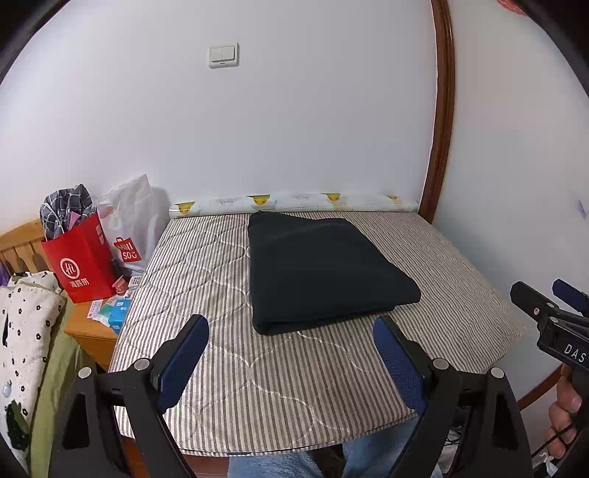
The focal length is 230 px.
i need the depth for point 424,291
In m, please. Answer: That's 0.440 meters.
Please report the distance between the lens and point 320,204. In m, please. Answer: Estimated at 0.718 meters.
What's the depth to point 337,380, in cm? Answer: I'd say 28.2 centimeters.
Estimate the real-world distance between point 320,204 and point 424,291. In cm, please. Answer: Best guess: 42.2 centimeters.
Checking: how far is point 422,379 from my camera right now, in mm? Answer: Around 61 millimeters.
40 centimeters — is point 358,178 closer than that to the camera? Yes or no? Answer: no
